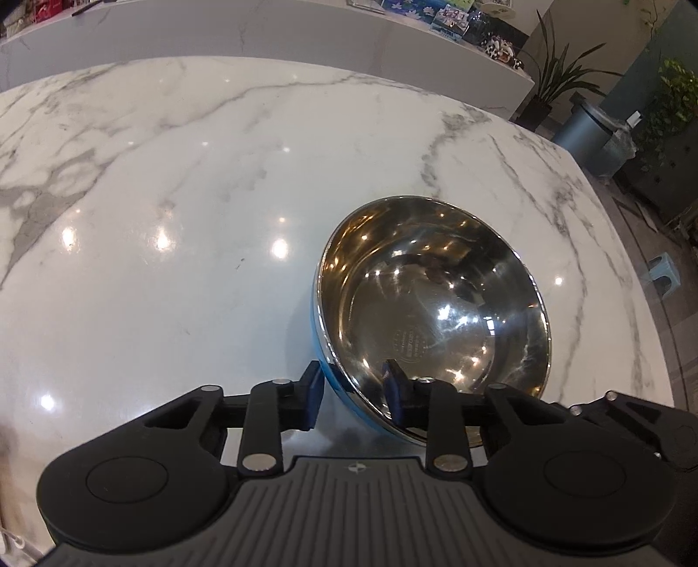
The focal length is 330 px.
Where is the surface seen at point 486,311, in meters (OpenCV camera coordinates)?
(0.076, 0.012, 0.178)

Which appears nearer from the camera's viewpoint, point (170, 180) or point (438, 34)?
point (170, 180)

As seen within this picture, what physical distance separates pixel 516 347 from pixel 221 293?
0.569 ft

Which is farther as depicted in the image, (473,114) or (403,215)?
(473,114)

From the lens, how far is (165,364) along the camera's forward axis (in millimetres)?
155

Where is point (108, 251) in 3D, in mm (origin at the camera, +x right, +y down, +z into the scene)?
(-164, -26, 170)

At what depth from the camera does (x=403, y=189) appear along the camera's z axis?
27.6 cm

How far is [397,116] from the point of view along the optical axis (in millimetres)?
337

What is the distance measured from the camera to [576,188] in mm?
430

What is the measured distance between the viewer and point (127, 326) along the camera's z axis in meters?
0.156

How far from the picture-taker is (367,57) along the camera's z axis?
3.509 feet

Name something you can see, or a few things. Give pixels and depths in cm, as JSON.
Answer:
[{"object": "marble table", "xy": [175, 219], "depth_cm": 19.7}, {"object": "bowl", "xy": [437, 306], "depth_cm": 17.6}, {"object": "grey bin", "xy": [590, 131], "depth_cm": 118.9}]

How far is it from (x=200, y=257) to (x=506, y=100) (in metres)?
1.603

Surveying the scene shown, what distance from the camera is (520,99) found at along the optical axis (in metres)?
1.231

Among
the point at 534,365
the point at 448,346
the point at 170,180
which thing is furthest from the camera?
the point at 170,180

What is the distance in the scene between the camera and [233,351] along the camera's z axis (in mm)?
172

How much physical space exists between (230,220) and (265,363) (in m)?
0.103

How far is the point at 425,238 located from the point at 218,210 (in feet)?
0.465
